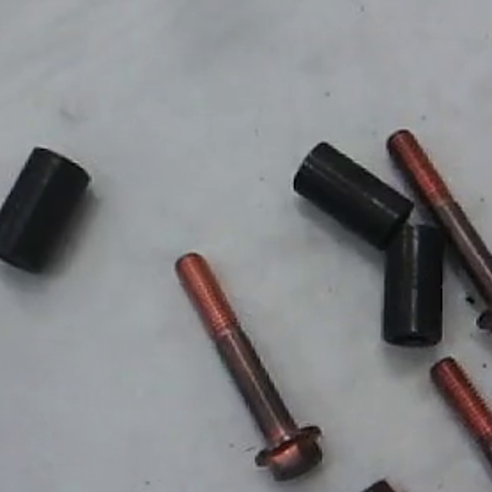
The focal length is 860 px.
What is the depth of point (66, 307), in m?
0.258
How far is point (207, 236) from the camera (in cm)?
26.4
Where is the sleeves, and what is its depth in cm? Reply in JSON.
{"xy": [34, 207], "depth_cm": 24.9}
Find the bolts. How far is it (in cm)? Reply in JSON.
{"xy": [248, 367], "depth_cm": 24.5}
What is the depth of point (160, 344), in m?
0.258
